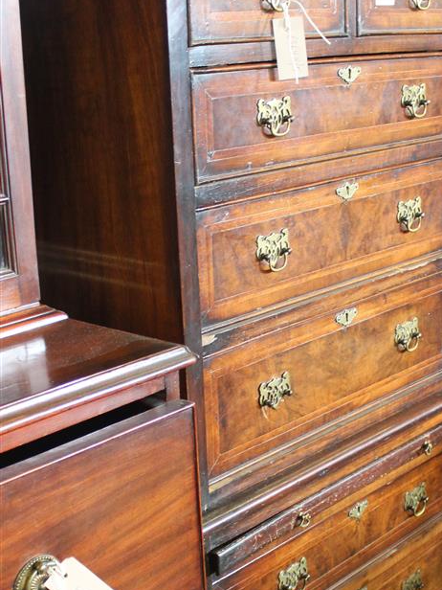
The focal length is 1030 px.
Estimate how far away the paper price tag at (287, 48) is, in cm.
147.4
